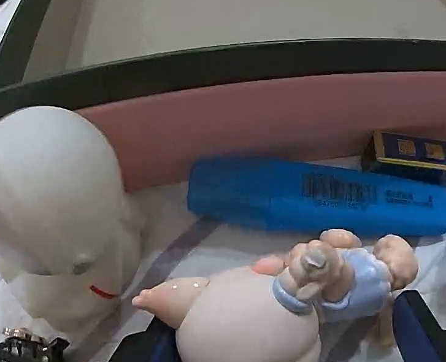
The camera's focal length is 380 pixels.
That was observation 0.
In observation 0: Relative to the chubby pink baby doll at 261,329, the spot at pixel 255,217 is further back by 40 mm.
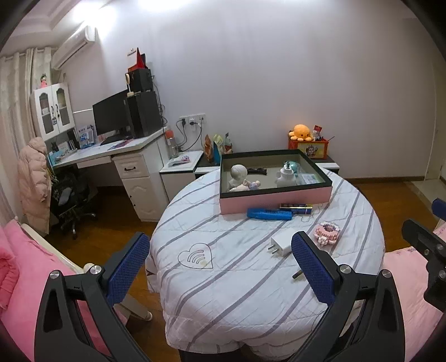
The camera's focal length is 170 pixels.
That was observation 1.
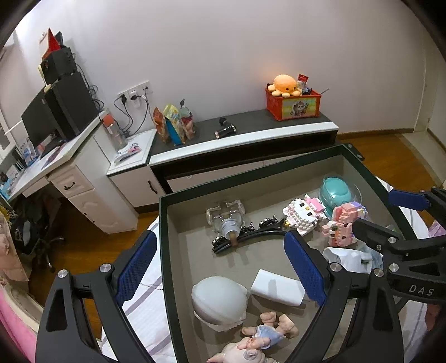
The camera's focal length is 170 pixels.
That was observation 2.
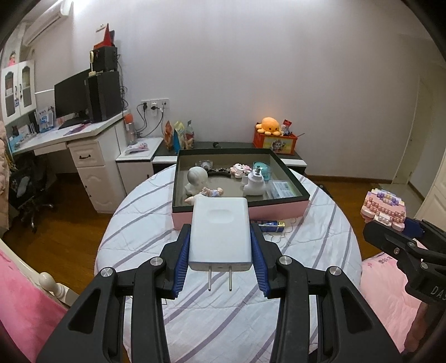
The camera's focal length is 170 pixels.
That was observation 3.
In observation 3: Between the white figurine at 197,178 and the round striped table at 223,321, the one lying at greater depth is the white figurine.
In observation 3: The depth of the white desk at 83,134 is 806 mm.
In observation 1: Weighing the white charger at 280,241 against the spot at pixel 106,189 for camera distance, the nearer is the white charger at 280,241.
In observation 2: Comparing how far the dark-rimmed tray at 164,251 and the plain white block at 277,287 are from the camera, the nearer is the plain white block.
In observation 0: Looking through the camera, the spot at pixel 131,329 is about 112 mm away.
